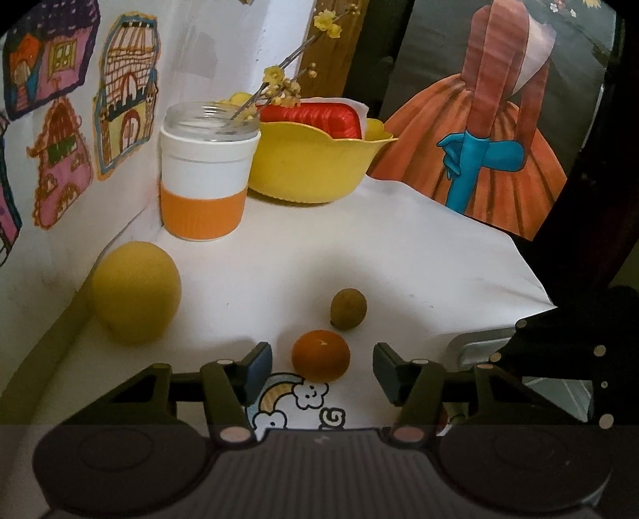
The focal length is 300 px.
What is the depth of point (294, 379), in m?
0.170
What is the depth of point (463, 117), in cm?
58.7
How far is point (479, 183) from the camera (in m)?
0.689
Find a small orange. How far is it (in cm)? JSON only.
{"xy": [320, 355], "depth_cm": 16.2}
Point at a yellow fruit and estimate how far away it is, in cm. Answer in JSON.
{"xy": [136, 287], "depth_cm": 13.4}
